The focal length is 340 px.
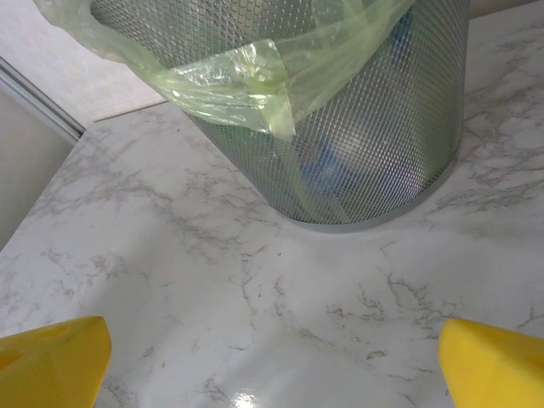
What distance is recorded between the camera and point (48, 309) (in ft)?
1.48

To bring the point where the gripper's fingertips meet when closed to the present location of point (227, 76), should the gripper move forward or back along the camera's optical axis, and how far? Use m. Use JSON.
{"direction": "forward", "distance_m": 0.074}

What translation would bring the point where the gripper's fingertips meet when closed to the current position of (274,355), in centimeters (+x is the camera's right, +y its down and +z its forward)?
(0.2, 8.7, 18.3)

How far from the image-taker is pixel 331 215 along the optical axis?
0.29 metres

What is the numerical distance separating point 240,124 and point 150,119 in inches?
20.01

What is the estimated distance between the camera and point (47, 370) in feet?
0.23

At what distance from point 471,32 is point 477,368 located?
42.4 cm

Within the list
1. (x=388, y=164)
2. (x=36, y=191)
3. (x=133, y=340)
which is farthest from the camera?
(x=36, y=191)

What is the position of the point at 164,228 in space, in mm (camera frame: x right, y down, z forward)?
(-140, 28, 435)

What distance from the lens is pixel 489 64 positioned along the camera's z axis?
342mm

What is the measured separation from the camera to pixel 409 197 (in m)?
0.28

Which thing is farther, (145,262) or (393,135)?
(145,262)

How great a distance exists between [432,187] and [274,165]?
0.468ft

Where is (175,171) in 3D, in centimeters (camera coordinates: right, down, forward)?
(-14.3, -5.3, 49.8)

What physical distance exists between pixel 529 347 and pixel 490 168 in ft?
0.83

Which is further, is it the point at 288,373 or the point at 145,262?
the point at 145,262

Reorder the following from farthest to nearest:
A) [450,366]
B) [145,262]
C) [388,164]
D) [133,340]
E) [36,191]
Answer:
[36,191]
[145,262]
[133,340]
[388,164]
[450,366]

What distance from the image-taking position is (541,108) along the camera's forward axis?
290 mm

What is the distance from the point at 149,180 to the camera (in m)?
0.52

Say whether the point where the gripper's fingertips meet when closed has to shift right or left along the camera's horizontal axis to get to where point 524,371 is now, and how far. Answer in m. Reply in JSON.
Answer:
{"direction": "right", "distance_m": 0.048}

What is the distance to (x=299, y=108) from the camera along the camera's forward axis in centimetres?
16.8

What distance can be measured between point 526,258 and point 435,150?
99mm

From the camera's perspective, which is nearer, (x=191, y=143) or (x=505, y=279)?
(x=505, y=279)

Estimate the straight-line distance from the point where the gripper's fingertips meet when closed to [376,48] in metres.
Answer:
0.13

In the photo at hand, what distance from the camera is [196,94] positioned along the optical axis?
18.1 centimetres

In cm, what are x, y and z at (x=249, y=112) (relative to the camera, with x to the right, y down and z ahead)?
(-1.2, -5.0, 17.8)

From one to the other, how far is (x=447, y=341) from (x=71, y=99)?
2.783 ft
